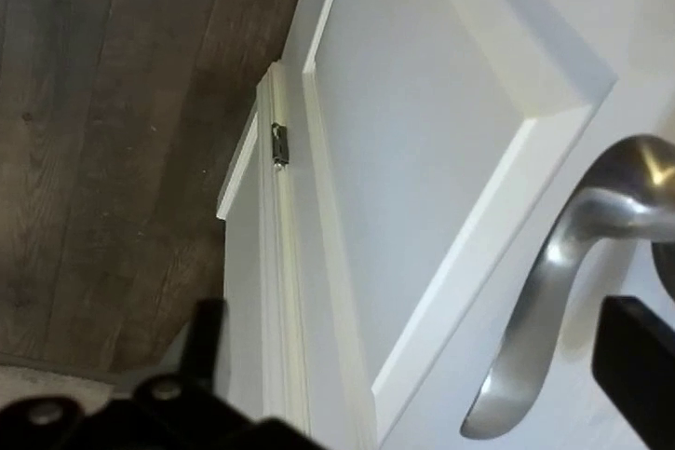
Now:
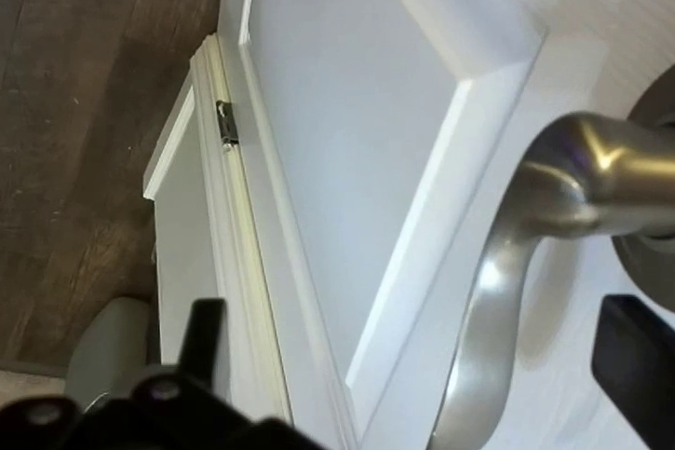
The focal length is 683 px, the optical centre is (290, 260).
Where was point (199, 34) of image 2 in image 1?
[264, 62]
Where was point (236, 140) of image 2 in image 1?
[286, 160]
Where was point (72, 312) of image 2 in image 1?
[157, 327]
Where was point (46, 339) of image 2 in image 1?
[135, 352]
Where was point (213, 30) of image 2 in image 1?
[277, 57]
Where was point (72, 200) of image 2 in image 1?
[153, 221]
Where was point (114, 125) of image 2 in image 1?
[190, 150]
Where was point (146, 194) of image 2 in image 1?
[219, 214]
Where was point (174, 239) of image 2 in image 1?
[237, 256]
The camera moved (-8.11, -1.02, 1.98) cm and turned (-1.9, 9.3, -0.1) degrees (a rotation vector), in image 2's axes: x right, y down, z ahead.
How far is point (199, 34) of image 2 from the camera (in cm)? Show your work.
Same point in image 1: (264, 62)
Lens distortion: small
Without the rotation = (264, 62) rotated by (1.9, -9.3, 0.1) degrees = (151, 33)
Disparity in x = 151 - 199 = -48 px
Pixels from centre = 151 - 290 = -139 px
Depth = (focal length * move right - pixels from centre * move ahead) / disparity = (683 * (-8.11) - (-139) * 1.98) / (-48) = (-5539.13 - (-275.22)) / (-48) = -5263.91 / (-48) = 109.7 cm
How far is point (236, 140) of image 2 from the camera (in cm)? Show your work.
Same point in image 1: (286, 160)
Lens distortion: small
Without the rotation = (286, 160) rotated by (1.9, -9.3, 0.1) degrees = (174, 135)
Disparity in x = 174 - 236 = -62 px
Pixels from centre = 174 - 290 = -116 px
Depth = (focal length * move right - pixels from centre * move ahead) / disparity = (683 * (-8.11) - (-116) * 1.98) / (-62) = (-5539.13 - (-229.68)) / (-62) = -5309.45 / (-62) = 85.6 cm
